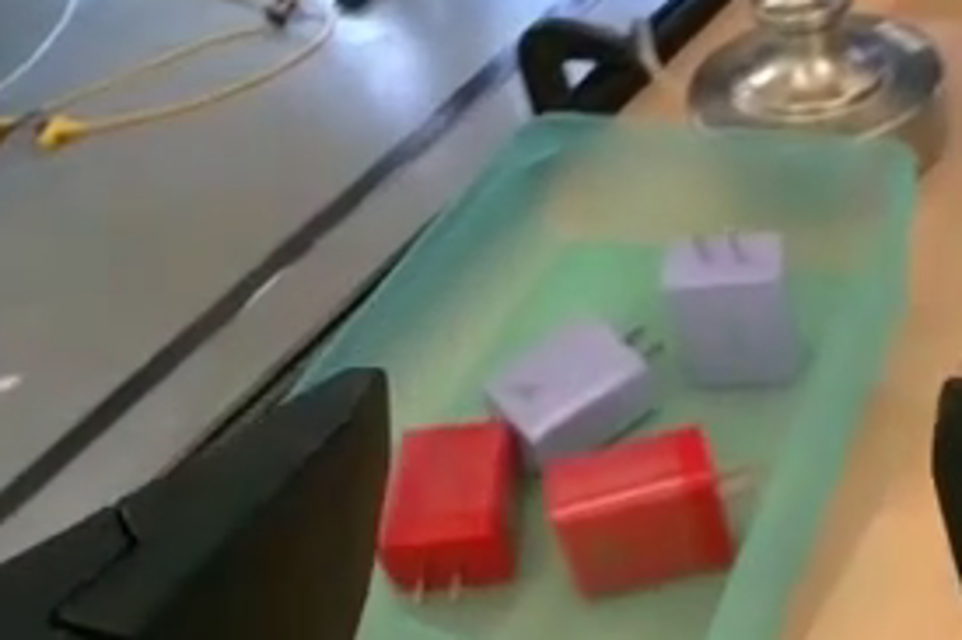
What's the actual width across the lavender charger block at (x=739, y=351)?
Looks like 4.5cm.
